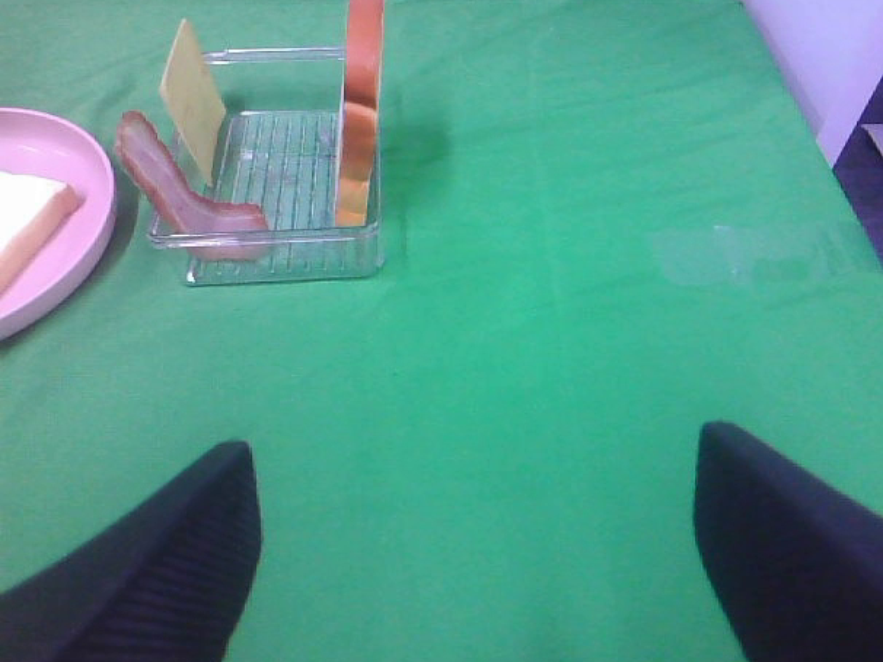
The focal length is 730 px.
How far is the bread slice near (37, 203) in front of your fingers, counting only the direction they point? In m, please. 0.357 m
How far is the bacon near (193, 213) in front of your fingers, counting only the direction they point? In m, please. 0.338 m
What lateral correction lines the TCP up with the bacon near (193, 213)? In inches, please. left: 6.3 in
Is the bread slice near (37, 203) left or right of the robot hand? left
